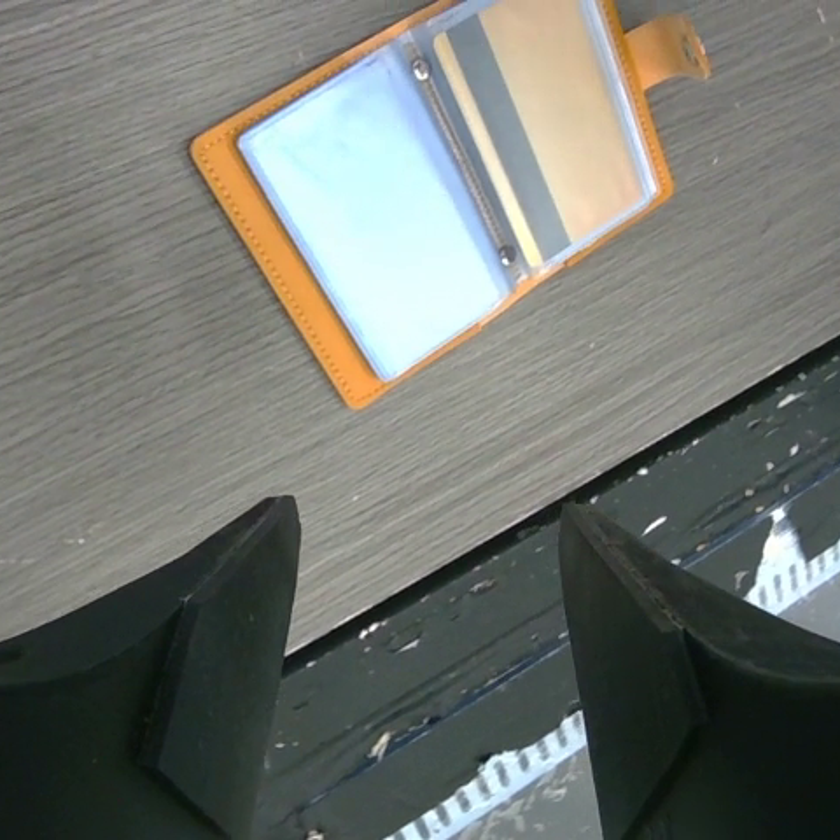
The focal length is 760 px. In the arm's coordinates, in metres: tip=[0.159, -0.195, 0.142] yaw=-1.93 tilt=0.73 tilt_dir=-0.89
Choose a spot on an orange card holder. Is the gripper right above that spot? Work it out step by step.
Orange card holder: pixel (436, 170)
Where the gripper would land: (273, 389)
Offset right in the picture ≈ 0.057 m
Offset up in the picture ≈ 0.074 m
Picture right, in the arm's axes = (cos(yaw), sin(yaw)) = (cos(-1.93), sin(-1.93)) = (-0.352, -0.936)
Picture up, in the arm's axes = (-sin(yaw), cos(yaw)) = (0.936, -0.352)
Move = offset right · picture right + offset up · picture up = 0.057 · (-0.352, -0.936) + 0.074 · (0.936, -0.352) = (0.049, -0.079) m
Goal = tip + move = (0.159, -0.195) + (0.049, -0.079) = (0.208, -0.274) m
Distance to move = √(0.049² + (-0.079)²) = 0.093 m
Lined up (within 0.02 m)? 0.093 ≥ 0.02, so no
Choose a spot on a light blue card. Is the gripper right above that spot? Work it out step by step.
Light blue card: pixel (349, 158)
Where the gripper would land: (273, 389)
Offset right in the picture ≈ 0.026 m
Offset up in the picture ≈ 0.076 m
Picture right, in the arm's axes = (cos(yaw), sin(yaw)) = (cos(-1.93), sin(-1.93)) = (-0.352, -0.936)
Picture up, in the arm's axes = (-sin(yaw), cos(yaw)) = (0.936, -0.352)
Move = offset right · picture right + offset up · picture up = 0.026 · (-0.352, -0.936) + 0.076 · (0.936, -0.352) = (0.062, -0.051) m
Goal = tip + move = (0.159, -0.195) + (0.062, -0.051) = (0.221, -0.246) m
Distance to move = √(0.062² + (-0.051)²) = 0.080 m
Lined up (within 0.02 m)? 0.080 ≥ 0.02, so no
